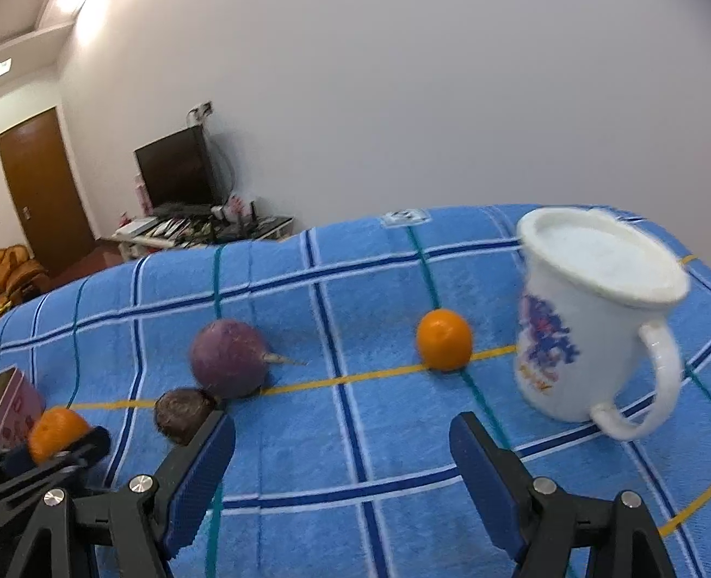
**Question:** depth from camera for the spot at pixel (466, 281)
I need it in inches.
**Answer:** 9.2 inches.

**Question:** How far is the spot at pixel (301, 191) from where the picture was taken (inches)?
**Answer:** 56.3 inches.

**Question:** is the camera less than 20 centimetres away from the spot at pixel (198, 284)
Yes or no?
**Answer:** No.

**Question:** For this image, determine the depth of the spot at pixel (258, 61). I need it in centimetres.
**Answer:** 117.0 centimetres.

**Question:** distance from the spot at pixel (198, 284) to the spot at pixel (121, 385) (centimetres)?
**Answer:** 10.5 centimetres.

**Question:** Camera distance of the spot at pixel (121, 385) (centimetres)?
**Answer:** 21.0 centimetres.

